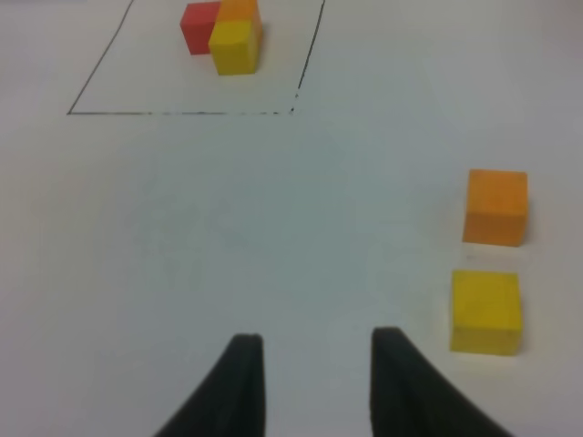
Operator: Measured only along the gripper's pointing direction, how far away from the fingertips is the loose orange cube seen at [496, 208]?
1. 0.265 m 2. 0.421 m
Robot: 1.
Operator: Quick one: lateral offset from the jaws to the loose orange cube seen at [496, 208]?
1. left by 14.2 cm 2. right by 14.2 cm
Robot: 2.
